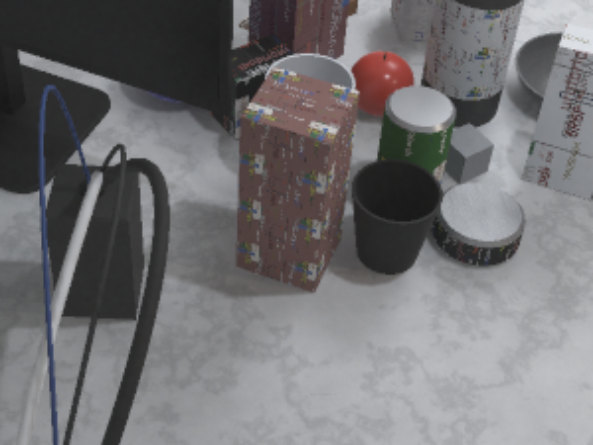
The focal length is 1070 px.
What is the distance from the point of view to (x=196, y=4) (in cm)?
90.2

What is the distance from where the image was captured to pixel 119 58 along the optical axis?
3.221ft

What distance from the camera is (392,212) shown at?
3.379ft

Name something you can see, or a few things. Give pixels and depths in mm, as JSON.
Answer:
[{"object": "can", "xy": [479, 224], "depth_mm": 1011}, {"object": "box", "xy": [293, 177], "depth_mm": 893}, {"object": "cube", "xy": [467, 155], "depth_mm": 1072}]

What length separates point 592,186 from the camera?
107.8 centimetres

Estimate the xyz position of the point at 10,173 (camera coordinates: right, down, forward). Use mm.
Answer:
(-284, -49, 1057)

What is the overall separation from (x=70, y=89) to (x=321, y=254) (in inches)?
14.57

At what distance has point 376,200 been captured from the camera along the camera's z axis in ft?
3.342

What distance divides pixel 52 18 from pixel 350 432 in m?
0.460

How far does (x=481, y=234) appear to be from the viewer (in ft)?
3.288

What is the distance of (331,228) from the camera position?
967mm

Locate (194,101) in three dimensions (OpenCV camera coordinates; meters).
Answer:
(-0.094, -0.112, 0.983)

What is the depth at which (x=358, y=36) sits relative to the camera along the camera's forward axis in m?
1.261
